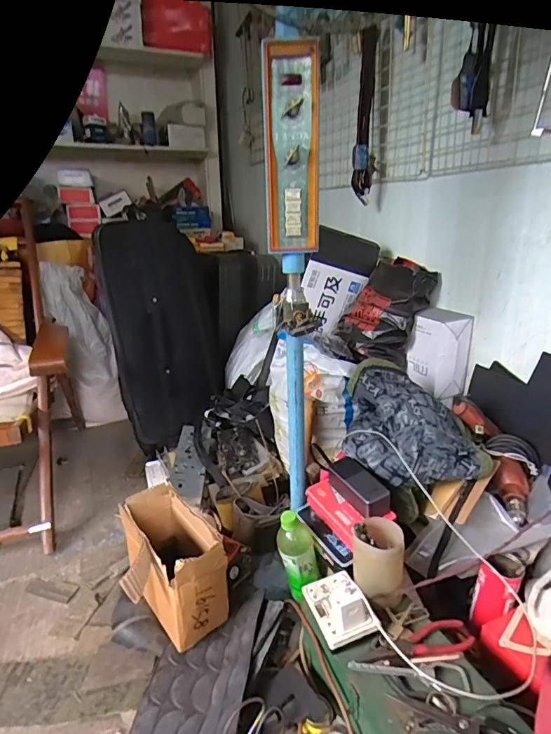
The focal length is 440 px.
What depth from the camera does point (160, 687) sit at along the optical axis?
26.43 inches

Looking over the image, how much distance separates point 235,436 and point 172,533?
36.0cm

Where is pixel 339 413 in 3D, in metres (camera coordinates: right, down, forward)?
(0.146, 0.106, 1.005)

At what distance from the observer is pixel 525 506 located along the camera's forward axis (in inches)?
31.47

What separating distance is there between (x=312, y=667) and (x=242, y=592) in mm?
189

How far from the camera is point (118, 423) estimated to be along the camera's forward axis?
153.1 cm

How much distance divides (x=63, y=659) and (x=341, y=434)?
0.677 metres

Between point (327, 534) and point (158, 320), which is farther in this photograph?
point (158, 320)

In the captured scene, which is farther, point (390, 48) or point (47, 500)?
point (47, 500)

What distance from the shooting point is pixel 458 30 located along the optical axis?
0.640 m

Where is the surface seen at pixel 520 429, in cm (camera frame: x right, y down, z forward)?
(47.7, 12.2, 85.9)

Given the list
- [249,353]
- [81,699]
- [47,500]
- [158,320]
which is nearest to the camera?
[81,699]

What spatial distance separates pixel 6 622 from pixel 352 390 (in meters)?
0.820

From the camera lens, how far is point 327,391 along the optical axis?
985 millimetres

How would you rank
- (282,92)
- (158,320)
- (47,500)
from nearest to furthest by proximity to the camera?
(282,92) < (47,500) < (158,320)

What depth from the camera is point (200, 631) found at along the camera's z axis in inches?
29.26

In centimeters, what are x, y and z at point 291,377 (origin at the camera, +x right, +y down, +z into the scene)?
(3.0, 2.0, 79.8)

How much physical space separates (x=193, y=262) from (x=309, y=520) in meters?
0.738

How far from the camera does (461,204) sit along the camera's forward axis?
33.32 inches

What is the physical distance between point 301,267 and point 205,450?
625 mm

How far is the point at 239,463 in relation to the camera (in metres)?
1.104

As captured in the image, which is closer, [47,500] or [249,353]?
[47,500]

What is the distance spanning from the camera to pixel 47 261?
1295 mm
